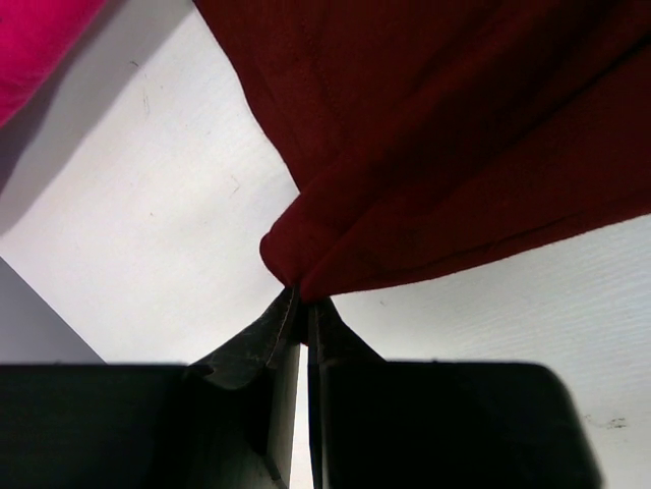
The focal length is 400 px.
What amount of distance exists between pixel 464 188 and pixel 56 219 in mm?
233

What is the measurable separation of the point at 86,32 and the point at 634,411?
293mm

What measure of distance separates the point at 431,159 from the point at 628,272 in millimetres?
91

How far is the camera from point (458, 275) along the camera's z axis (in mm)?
170

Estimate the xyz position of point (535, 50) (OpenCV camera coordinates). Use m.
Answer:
(0.058, -0.054, 0.106)

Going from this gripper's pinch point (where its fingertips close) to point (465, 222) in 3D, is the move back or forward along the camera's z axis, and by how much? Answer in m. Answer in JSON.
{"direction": "back", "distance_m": 0.022}

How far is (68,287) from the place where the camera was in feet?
0.877

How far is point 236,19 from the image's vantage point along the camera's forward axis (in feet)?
0.484

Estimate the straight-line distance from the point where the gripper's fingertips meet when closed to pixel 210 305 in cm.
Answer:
10.1

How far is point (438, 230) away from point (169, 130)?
0.129 m

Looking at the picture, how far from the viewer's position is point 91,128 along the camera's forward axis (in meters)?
0.195

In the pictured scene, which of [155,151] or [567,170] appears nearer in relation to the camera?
[567,170]

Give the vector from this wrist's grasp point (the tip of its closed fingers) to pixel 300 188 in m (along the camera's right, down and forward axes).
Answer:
(-0.003, -0.043, 0.022)

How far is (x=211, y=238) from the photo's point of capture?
205 mm

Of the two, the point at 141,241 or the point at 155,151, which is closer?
the point at 155,151

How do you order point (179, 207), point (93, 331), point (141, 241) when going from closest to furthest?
1. point (179, 207)
2. point (141, 241)
3. point (93, 331)

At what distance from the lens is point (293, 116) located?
156 mm

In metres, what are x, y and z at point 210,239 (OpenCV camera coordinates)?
(-0.058, -0.006, 0.206)

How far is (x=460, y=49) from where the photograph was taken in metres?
0.117

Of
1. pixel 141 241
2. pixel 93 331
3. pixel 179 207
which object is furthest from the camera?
pixel 93 331

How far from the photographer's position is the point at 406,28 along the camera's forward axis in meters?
0.129

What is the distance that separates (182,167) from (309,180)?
6.8 cm

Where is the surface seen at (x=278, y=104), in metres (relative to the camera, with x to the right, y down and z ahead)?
(-0.017, -0.058, 0.157)

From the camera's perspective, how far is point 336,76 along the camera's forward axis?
5.62 inches

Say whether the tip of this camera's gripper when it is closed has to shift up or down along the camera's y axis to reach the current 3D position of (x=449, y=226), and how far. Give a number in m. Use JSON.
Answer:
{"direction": "up", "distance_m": 0.025}

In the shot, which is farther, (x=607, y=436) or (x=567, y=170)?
(x=607, y=436)
